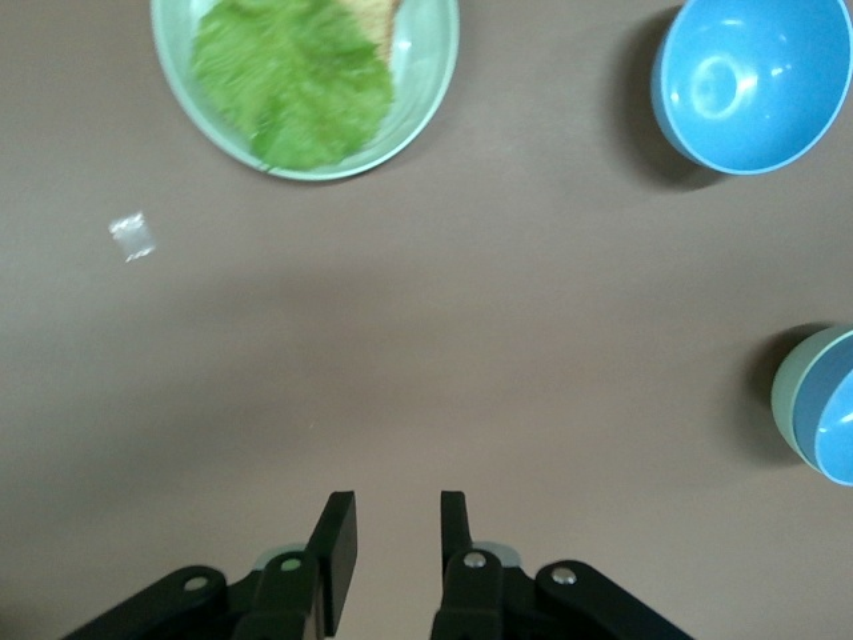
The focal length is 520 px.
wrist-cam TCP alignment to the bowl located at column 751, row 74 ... 24.7 cm right and 22.9 cm up
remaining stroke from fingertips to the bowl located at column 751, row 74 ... 23.6 cm
